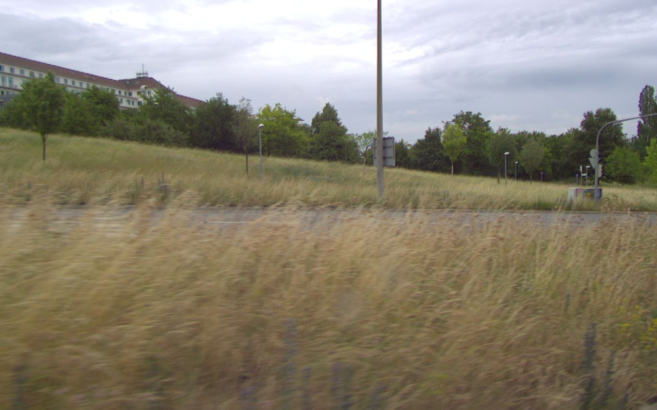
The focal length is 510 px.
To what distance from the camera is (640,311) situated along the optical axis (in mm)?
5059

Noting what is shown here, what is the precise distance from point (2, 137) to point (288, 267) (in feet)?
127

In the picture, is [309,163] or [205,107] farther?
[205,107]

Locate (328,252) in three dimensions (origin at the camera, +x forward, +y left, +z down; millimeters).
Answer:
(4301, 5, 387)

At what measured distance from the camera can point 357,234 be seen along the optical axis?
530 centimetres

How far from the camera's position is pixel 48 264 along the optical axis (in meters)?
3.54

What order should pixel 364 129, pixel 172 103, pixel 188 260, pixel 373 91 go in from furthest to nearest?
pixel 172 103, pixel 364 129, pixel 373 91, pixel 188 260

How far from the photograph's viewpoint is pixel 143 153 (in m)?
37.4

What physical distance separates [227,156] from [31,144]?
55.2ft

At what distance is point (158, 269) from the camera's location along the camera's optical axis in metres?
4.39

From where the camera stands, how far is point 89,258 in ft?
11.8

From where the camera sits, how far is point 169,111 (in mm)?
76536

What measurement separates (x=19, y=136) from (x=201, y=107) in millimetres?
35642

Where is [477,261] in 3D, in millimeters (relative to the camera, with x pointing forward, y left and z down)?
(5449, -1571, 576)

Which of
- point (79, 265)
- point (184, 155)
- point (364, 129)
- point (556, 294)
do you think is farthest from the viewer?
point (364, 129)

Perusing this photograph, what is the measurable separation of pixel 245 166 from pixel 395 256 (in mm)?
33120

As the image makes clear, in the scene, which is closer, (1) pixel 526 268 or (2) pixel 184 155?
(1) pixel 526 268

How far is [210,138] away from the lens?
7195 cm

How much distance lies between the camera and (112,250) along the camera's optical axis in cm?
379

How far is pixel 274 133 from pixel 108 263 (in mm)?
68476

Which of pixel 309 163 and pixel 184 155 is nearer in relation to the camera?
pixel 184 155

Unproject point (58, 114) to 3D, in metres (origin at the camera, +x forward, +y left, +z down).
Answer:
(28.37, 15.56, -4.99)

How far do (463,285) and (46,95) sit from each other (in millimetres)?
29815
